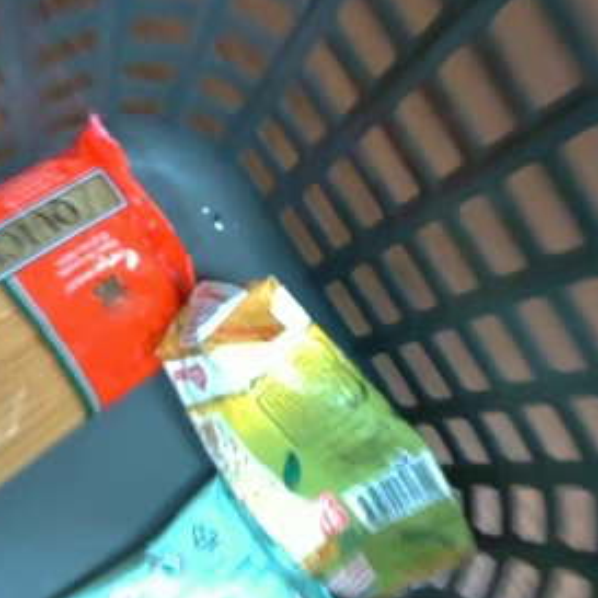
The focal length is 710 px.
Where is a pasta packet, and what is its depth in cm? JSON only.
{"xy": [327, 465], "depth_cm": 26.6}
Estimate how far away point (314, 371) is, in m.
0.248
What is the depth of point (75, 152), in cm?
26.4
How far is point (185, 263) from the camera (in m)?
0.278
